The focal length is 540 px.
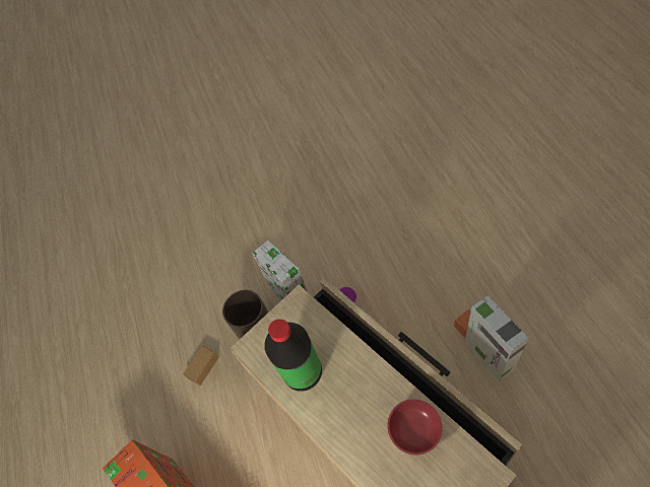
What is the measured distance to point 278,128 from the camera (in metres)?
1.47

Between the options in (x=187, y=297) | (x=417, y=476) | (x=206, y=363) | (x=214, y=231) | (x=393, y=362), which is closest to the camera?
(x=417, y=476)

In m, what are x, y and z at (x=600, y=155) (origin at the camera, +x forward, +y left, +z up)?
(1.264, -0.651, 0.207)

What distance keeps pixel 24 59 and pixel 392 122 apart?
1.29 metres

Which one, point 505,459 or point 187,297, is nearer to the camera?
point 505,459

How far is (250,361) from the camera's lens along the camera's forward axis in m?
0.94

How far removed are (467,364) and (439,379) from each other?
185 mm

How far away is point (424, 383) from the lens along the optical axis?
0.93 m

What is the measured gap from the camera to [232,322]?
3.645 ft

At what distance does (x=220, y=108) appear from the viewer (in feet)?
5.06

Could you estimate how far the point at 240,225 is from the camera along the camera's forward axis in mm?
1310

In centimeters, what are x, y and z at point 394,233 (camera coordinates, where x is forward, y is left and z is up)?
(123.3, -16.0, 2.2)

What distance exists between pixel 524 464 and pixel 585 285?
0.39 metres

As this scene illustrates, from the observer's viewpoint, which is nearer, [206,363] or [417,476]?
[417,476]

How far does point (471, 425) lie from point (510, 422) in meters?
0.14

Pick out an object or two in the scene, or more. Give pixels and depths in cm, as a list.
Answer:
- bottle (293,355): 78.3 cm
- box (495,338): 92.0 cm

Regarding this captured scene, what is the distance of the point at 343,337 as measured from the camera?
93.8 centimetres

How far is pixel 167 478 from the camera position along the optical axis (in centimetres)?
87.6
